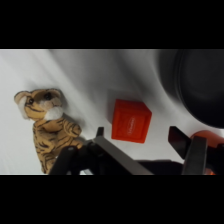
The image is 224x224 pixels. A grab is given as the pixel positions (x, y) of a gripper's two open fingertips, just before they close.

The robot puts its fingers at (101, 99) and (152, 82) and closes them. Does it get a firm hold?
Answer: No

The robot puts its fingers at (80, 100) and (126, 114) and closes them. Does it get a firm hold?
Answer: No

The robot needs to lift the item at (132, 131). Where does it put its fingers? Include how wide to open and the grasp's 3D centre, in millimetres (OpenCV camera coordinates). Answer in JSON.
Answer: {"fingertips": [[105, 125], [152, 113]], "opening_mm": 89, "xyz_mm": [30, 11, 223]}

